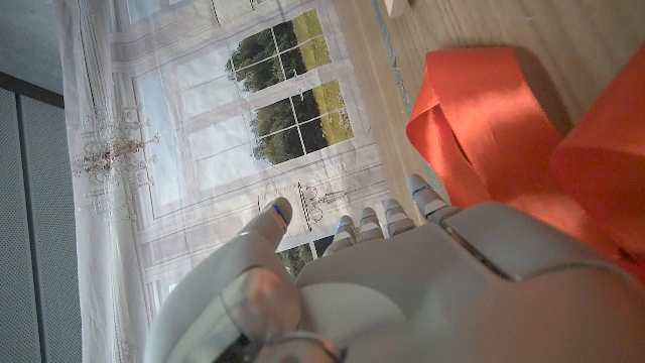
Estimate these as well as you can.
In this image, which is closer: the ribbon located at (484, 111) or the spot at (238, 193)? The ribbon located at (484, 111).
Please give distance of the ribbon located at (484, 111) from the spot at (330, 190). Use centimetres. 42.2 centimetres.
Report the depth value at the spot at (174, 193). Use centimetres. 58.5 centimetres.
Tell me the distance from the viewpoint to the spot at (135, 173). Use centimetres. 61.2 centimetres.
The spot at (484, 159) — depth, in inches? 5.1 inches.
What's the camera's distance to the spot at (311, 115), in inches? 22.2 inches.
